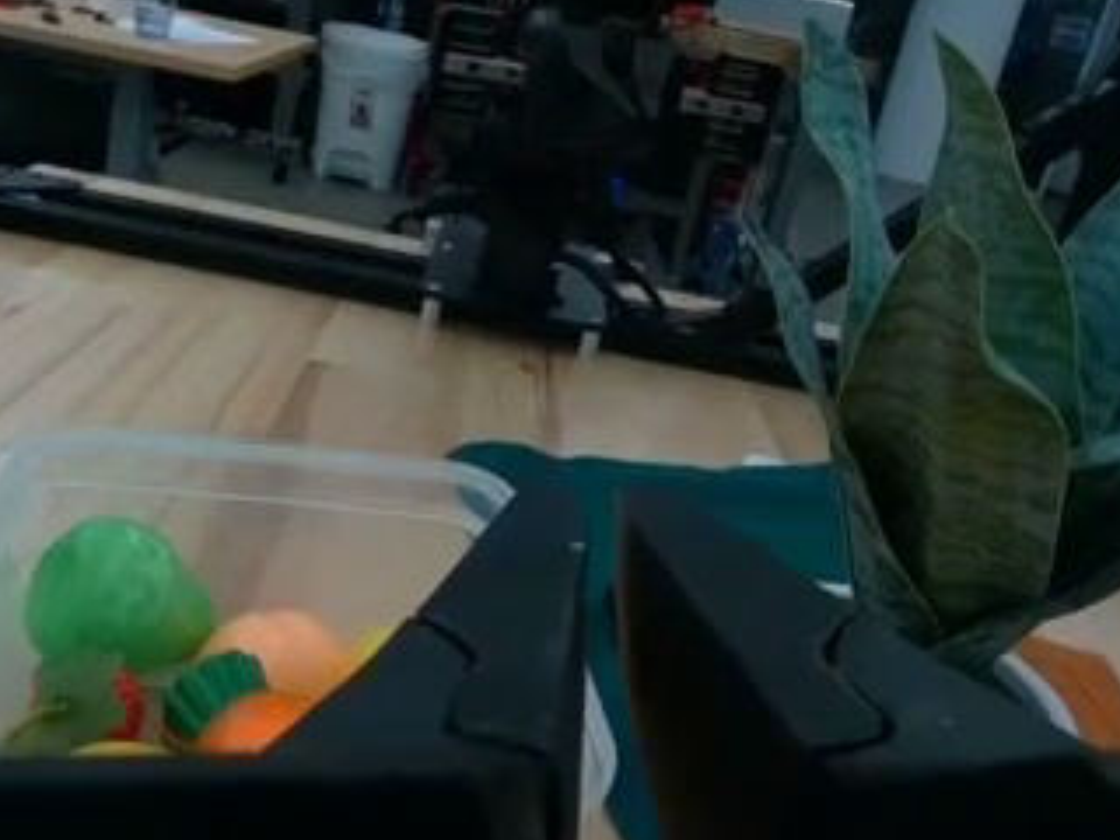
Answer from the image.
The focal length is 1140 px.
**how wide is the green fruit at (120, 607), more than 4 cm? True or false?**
true

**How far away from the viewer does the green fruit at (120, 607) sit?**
34 cm, roughly.

